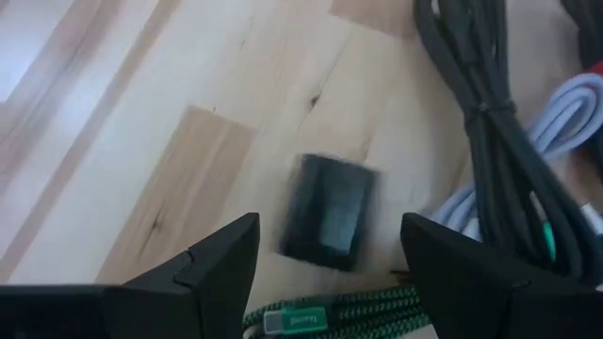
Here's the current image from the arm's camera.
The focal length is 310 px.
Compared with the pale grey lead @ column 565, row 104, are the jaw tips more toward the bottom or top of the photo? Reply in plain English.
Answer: The jaw tips are nearer the bottom of the photo than the pale grey lead @ column 565, row 104.
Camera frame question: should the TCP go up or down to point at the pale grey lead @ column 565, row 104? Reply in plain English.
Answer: The answer is up.
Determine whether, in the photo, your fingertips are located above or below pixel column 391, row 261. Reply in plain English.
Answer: In the photo, the fingertips are above pixel column 391, row 261.
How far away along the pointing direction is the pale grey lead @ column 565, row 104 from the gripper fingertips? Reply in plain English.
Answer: Approx. 3.1cm.
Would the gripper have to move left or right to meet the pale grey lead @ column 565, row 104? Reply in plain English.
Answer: My answer: right.
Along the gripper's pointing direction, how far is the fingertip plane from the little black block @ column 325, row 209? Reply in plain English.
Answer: Roughly 2.5cm ahead of the tips.
